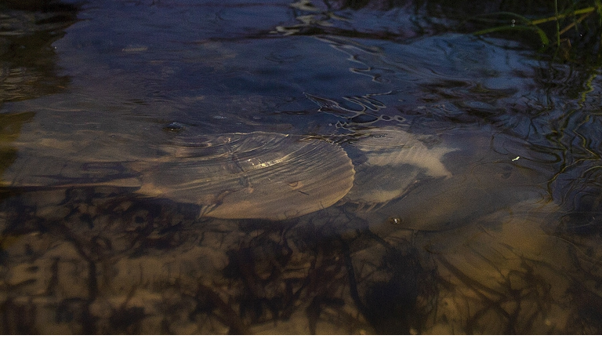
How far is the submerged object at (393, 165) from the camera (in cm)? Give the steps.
Edge pixels: (350, 149), (456, 149)
True size ≈ 7.0 cm
Size in pixels = 456 - 350 = 106 px
Focal length ≈ 930 px
Distance = focal length × true size / size in pixels = 930 × 7.0 / 106 = 61.4 cm
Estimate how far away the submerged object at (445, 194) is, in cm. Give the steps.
Edge pixels: (372, 231), (537, 171)
True size ≈ 11.2 cm
Size in pixels = √((537 - 372)² + (231 - 171)²) = 176 px
Distance = focal length × true size / size in pixels = 930 × 11.2 / 176 = 59.2 cm
